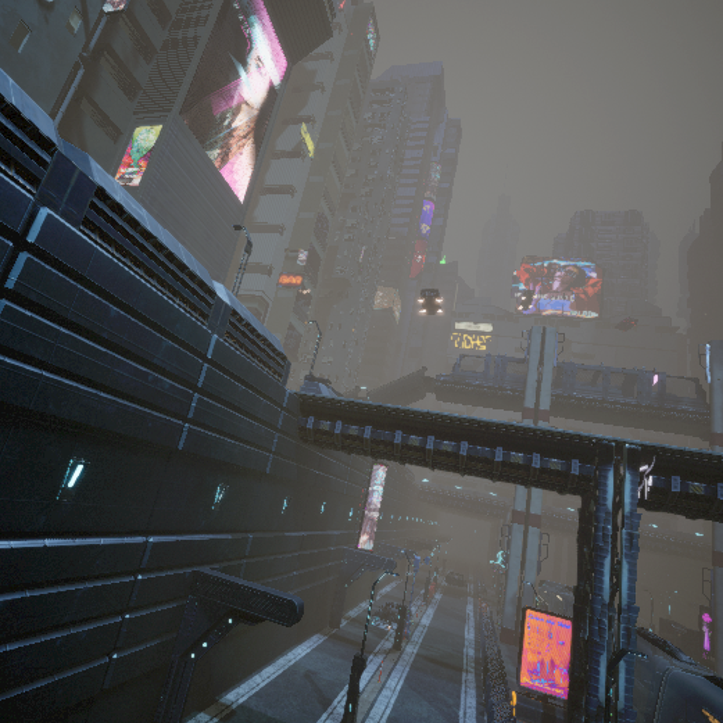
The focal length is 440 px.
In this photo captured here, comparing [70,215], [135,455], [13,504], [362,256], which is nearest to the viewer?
[13,504]

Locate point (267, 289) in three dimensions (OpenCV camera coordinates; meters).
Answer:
(-12.03, -9.07, 55.54)

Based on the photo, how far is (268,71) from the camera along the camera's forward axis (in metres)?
38.7

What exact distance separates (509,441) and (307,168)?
184 feet

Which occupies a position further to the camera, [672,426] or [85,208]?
[672,426]

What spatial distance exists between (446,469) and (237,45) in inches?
1933

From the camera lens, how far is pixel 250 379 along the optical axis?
15.7 meters

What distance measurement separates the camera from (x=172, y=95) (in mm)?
25989

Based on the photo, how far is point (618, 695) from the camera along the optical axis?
14401 millimetres

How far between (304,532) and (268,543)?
487cm

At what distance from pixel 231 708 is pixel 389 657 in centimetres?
1240

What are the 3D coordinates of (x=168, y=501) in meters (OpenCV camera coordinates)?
(-5.56, 4.03, 12.41)

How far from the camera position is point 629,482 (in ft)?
53.8

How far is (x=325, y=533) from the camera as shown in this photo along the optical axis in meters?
26.0

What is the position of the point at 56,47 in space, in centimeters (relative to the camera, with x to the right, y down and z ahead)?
(-1421, -1455, 2008)

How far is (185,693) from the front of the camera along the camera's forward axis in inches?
498

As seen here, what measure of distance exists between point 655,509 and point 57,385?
64.8 ft

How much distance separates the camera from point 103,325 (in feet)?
30.8

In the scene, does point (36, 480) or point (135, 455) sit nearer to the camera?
point (36, 480)

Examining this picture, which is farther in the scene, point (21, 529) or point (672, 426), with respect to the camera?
point (672, 426)

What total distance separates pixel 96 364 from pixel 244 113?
36.5m

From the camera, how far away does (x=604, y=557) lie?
15.8 metres

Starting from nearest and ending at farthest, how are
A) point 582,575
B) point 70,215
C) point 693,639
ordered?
point 70,215 < point 582,575 < point 693,639
